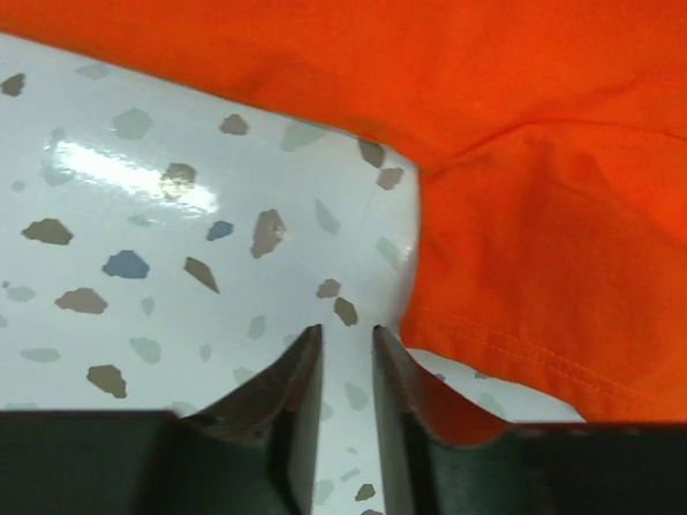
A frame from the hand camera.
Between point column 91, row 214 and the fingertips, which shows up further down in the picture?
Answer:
The fingertips are further down in the picture.
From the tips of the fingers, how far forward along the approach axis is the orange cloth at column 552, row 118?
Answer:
2.7 in along the approach axis.
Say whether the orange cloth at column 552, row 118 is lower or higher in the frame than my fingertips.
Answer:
In the frame, the orange cloth at column 552, row 118 appears higher than the fingertips.
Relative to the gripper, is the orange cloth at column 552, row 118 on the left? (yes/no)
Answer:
no
